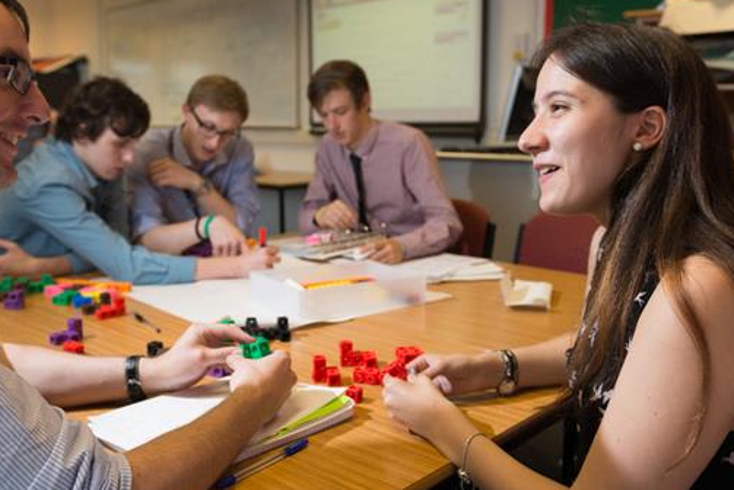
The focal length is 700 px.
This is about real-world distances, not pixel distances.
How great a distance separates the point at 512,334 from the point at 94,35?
6973mm

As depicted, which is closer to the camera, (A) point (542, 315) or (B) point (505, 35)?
(A) point (542, 315)

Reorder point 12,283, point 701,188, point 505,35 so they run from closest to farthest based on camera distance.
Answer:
point 701,188 → point 12,283 → point 505,35

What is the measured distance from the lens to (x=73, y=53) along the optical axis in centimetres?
754

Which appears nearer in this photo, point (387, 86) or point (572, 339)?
point (572, 339)

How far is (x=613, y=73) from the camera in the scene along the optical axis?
3.57 feet

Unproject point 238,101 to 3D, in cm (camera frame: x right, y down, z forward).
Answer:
(-50, -56, 265)

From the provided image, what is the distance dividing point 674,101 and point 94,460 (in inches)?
36.7

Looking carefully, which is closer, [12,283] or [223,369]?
[223,369]

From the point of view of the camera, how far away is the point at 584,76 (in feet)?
3.64

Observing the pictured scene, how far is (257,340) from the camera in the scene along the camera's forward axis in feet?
4.30

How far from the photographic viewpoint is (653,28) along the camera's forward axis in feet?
3.71

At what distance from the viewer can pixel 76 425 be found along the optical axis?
2.70 feet

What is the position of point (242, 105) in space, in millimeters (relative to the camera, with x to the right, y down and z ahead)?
(-483, -541, 2664)

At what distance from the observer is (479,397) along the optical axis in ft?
4.17

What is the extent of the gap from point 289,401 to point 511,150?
3.13m

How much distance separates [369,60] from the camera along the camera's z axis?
15.7ft

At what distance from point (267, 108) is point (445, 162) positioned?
1.92 m

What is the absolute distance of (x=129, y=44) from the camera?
6839mm

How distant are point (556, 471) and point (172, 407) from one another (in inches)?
44.8

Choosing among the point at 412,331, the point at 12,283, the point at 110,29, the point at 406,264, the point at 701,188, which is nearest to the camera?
the point at 701,188

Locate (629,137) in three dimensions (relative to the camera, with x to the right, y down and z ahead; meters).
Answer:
(0.40, -0.17, 1.10)

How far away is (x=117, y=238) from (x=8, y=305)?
0.38 meters
